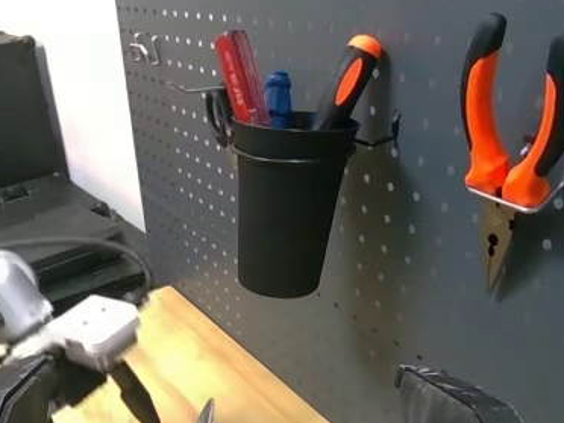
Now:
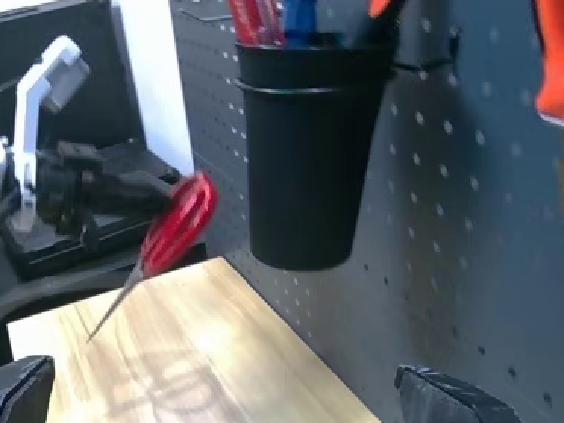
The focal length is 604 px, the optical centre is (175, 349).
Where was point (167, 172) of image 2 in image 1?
[96, 205]
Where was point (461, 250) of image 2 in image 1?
[401, 280]
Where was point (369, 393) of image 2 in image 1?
[318, 399]
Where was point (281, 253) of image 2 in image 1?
[267, 285]
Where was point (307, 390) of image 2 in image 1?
[264, 400]
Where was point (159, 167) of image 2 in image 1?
[88, 200]
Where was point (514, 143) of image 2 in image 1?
[442, 201]
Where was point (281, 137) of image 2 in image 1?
[273, 194]
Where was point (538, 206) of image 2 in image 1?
[461, 248]
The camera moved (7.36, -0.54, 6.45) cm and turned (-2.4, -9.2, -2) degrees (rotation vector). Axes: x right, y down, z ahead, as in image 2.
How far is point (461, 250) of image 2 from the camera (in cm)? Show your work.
Same point in image 1: (401, 280)
Lens distortion: small
With the camera's turn undone = (401, 280) rotated by (2.4, 9.2, 2) degrees = (524, 258)
Shift in x = 524 − 461 = 63 px
Pixels from centre = 524 − 175 = 349 px
Depth = (focal length × move right − pixels from centre × move ahead) / shift = (604 × 7.36 − 349 × 6.45) / 63 = (4445.44 − 2251.05) / 63 = 2194.39 / 63 = 34.8 cm
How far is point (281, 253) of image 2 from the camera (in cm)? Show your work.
Same point in image 1: (267, 285)
Lens distortion: small
With the camera's turn undone = (267, 285) rotated by (2.4, 9.2, 2) degrees = (373, 261)
Shift in x = 373 − 281 = 92 px
Pixels from centre = 373 − 175 = 198 px
Depth = (focal length × move right − pixels from centre × move ahead) / shift = (604 × 7.36 − 198 × 6.45) / 92 = (4445.44 − 1277.1) / 92 = 3168.34 / 92 = 34.4 cm
